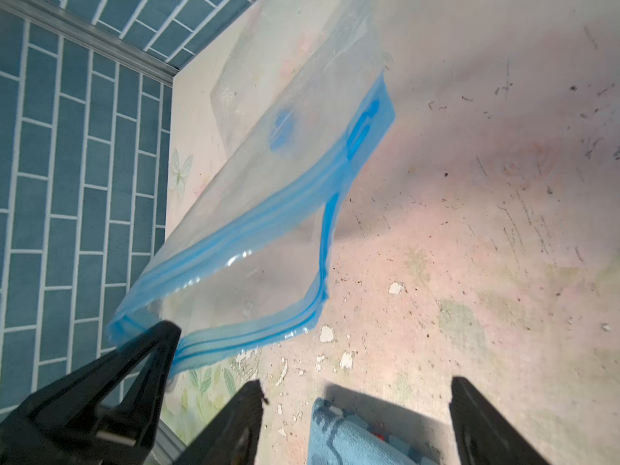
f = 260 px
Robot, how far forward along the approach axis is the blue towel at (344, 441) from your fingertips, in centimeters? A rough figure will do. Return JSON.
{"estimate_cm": 7}
